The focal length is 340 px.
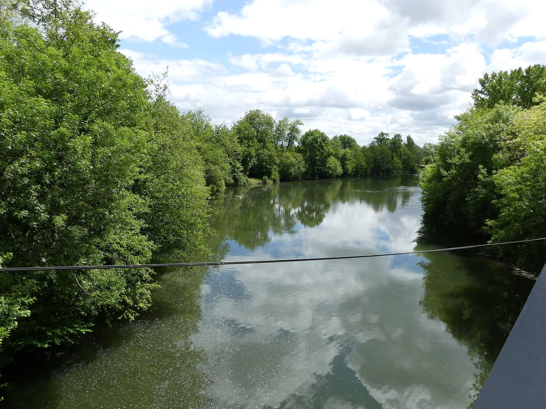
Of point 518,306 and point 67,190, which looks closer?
point 67,190

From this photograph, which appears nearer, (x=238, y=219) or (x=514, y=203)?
(x=514, y=203)

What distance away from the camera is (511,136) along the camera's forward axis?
70.2ft

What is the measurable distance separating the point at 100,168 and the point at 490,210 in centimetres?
2193

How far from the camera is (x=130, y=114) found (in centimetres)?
1220

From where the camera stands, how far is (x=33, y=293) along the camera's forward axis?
351 inches

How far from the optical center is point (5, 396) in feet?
27.0

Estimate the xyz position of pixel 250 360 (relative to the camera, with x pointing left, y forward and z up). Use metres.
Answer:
(0.67, 10.16, -4.65)

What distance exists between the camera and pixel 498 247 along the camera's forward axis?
1794 centimetres

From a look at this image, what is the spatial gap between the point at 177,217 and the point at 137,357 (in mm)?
5763

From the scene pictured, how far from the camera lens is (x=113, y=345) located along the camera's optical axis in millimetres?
10695

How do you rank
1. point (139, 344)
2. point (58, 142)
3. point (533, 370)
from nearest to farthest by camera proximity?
1. point (533, 370)
2. point (58, 142)
3. point (139, 344)

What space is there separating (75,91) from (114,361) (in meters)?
8.20

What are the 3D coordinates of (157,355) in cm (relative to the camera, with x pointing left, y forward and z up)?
(348, 1027, -456)

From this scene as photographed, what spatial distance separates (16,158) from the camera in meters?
8.19

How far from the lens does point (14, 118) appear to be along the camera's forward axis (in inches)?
315

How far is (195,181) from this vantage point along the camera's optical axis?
17.7 metres

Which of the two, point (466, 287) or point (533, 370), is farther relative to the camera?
point (466, 287)

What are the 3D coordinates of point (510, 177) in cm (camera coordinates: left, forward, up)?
(-1095, 1579, 126)

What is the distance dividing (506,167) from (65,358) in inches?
893

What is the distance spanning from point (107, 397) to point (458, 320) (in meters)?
12.0

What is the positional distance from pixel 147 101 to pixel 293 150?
201 ft

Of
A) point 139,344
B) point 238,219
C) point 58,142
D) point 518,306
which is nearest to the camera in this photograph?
point 58,142
